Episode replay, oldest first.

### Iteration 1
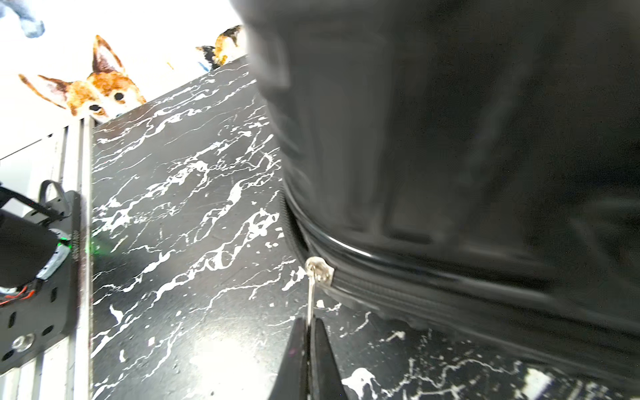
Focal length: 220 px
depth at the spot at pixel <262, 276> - 21.0 centimetres.
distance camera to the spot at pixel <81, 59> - 38.3 centimetres.
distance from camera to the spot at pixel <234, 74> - 42.5 centimetres.

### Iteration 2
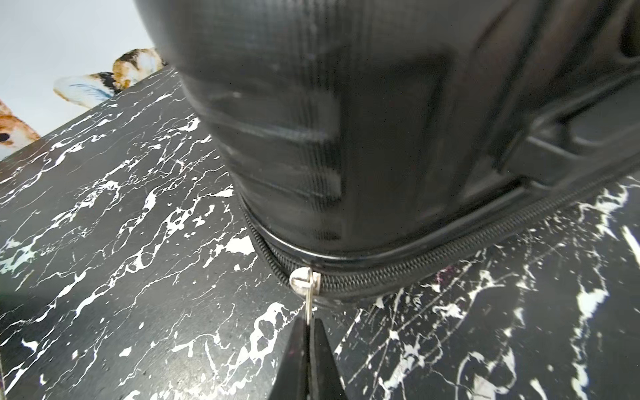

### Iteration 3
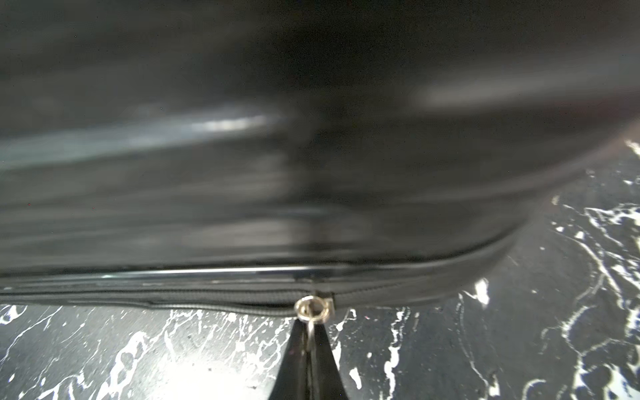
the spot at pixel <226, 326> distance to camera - 19.0 centimetres.
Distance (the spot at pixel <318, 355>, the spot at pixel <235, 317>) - 14.5 centimetres.
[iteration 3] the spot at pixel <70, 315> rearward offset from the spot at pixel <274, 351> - 4.4 centimetres.
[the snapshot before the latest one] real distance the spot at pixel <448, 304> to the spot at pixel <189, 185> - 30.2 centimetres.
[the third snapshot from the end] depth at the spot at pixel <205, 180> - 28.9 centimetres.
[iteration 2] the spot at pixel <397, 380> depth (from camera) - 15.9 centimetres.
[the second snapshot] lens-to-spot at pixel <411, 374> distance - 16.0 centimetres.
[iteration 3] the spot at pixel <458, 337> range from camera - 15.9 centimetres.
